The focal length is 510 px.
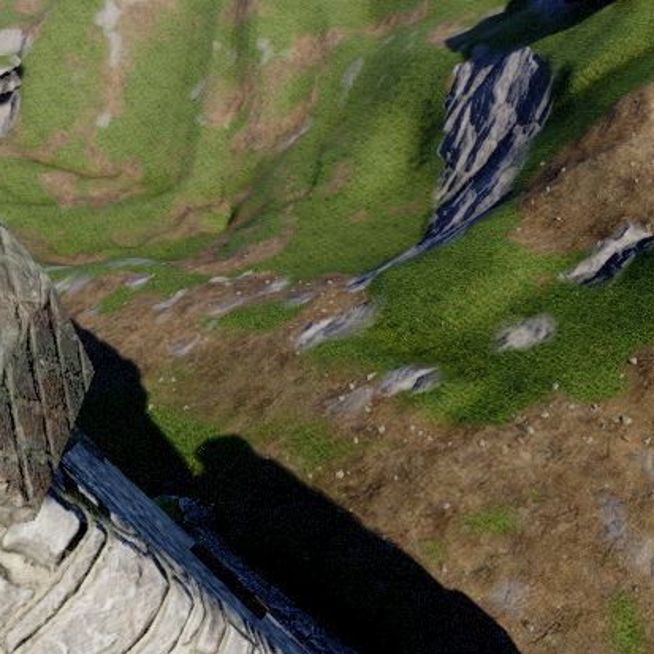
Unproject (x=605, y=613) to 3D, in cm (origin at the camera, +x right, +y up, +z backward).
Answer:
(737, -755, -1281)

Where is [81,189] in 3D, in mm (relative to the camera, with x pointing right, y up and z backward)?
(-25828, 14655, -56039)

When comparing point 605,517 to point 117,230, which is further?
point 117,230

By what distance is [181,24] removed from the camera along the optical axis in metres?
64.4

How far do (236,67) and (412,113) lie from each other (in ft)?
83.7

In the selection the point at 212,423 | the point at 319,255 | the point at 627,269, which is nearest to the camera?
the point at 627,269

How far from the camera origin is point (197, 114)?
58300mm

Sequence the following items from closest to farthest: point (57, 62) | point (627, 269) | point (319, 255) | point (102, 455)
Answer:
point (102, 455), point (627, 269), point (319, 255), point (57, 62)

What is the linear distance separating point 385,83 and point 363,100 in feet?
9.37

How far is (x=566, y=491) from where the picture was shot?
50.1 ft

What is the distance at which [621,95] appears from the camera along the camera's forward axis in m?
26.1

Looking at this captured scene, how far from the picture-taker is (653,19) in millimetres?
27921

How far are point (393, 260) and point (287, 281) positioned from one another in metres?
7.26

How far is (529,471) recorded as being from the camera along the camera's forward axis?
1605 cm

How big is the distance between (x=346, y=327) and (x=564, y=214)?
1251 cm

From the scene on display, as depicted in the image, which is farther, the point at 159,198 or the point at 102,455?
the point at 159,198

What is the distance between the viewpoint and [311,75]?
55.5 metres

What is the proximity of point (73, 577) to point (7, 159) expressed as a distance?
6529 cm

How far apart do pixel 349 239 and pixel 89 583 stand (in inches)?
1388

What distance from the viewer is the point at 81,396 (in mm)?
2752

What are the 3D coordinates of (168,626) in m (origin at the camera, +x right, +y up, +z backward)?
(-1.18, -2.26, -3.91)

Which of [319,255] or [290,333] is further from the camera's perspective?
[319,255]

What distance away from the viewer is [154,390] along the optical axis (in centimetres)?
2701
